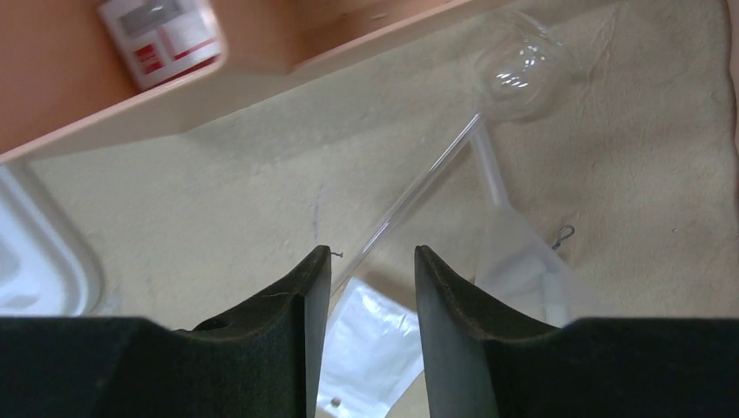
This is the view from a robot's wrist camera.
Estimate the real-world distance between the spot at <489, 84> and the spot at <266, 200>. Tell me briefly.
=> 12.0 cm or so.
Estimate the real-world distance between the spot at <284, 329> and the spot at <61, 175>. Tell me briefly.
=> 20.3 cm or so.
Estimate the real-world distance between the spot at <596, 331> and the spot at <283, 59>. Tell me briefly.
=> 12.4 cm or so.
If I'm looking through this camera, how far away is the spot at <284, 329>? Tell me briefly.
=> Roughly 7.6 cm.
